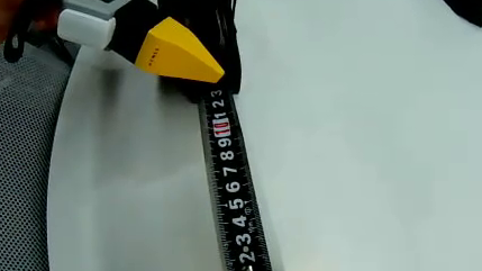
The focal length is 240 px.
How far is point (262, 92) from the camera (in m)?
0.172
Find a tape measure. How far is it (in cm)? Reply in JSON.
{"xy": [236, 211], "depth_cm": 12.0}
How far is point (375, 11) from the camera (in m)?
0.206
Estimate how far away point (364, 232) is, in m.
0.133
